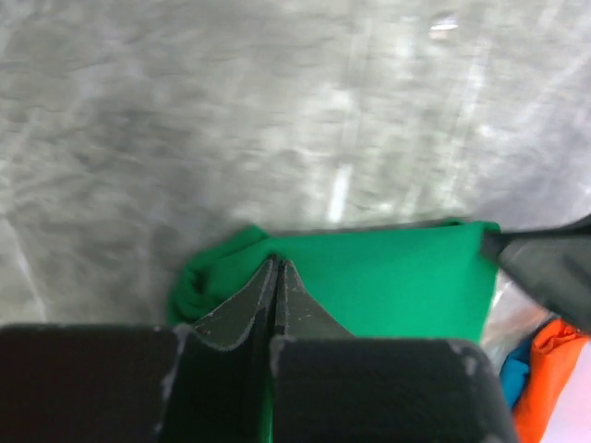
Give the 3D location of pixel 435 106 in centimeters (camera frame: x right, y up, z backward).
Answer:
(7.8, 6.5, -19.8)

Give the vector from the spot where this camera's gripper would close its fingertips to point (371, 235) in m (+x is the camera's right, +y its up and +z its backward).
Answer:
(0.047, 0.011, -0.044)

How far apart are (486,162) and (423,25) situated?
124mm

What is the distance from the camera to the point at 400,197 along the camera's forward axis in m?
0.207

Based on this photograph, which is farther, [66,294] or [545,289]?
[545,289]

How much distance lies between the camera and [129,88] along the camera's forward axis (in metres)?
0.107

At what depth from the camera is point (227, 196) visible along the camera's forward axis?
140mm

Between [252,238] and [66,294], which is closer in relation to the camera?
[66,294]

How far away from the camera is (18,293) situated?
0.108 metres

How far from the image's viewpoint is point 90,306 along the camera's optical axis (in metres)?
0.122

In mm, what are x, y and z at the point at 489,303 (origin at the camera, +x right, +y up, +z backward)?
(152, -62, -279)

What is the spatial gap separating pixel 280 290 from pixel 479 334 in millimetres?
243

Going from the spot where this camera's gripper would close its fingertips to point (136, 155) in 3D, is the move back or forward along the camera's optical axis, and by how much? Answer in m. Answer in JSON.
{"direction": "back", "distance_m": 0.035}

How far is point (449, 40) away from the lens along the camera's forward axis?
0.186m

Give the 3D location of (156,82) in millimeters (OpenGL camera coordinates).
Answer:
(-42, 44, -111)

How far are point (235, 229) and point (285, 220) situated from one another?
1.00 inches

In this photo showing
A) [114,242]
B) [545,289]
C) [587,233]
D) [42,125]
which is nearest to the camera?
[42,125]

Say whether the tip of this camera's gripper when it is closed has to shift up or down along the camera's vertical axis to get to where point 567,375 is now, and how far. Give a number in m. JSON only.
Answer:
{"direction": "down", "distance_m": 0.210}

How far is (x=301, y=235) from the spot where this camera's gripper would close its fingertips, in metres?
0.025

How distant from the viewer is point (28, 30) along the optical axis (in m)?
0.089

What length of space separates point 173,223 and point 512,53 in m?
0.233

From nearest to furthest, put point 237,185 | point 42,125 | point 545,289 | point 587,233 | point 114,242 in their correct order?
point 42,125 → point 114,242 → point 237,185 → point 545,289 → point 587,233

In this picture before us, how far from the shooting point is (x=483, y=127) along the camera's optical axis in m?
0.237

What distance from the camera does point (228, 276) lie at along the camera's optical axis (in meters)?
0.142

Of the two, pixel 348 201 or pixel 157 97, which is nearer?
pixel 157 97

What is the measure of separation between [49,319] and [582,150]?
1.546 feet

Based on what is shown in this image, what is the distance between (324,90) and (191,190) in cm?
6.9
